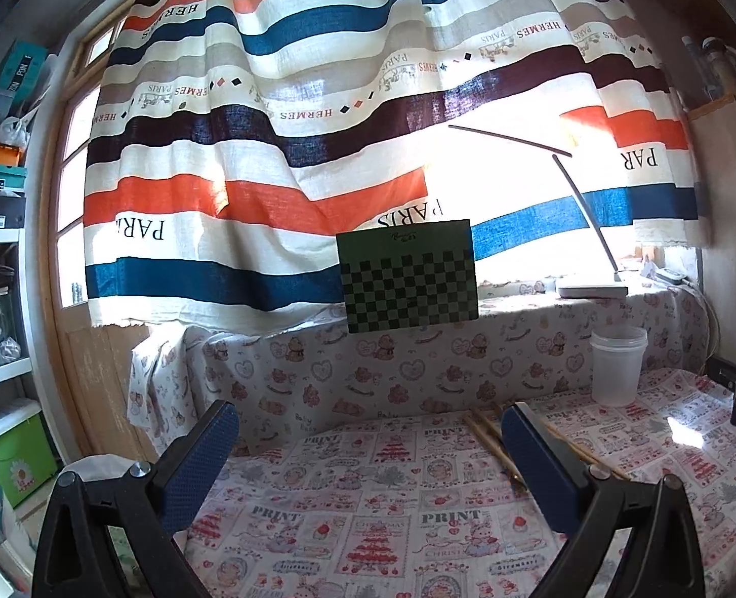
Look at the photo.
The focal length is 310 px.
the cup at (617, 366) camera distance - 319 mm
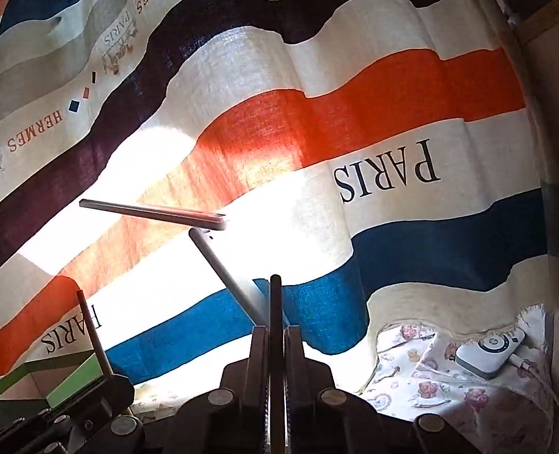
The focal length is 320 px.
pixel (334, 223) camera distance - 240 mm
